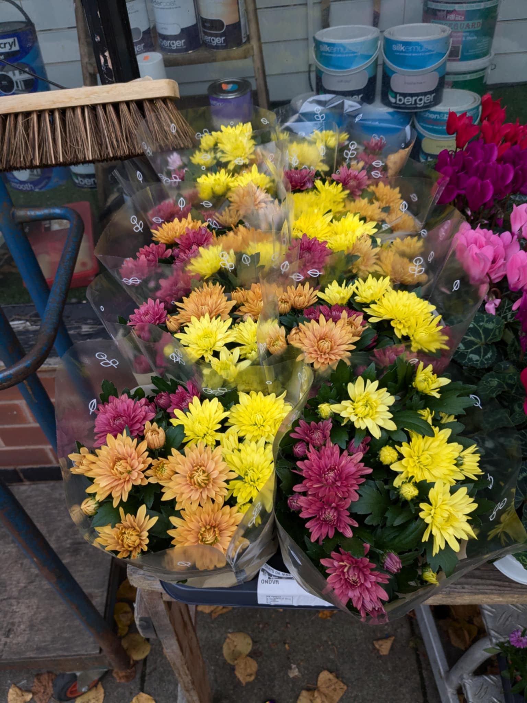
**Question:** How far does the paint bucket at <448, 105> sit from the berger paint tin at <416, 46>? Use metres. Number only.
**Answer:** 0.23

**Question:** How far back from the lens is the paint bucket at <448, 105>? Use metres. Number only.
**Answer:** 2.26

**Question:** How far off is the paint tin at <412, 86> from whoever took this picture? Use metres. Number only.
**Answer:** 2.19

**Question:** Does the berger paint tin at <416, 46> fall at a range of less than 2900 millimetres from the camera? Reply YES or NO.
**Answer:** YES.

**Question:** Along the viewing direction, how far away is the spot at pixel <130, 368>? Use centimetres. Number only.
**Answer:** 165

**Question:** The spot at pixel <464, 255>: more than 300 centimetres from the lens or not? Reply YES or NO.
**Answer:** NO.

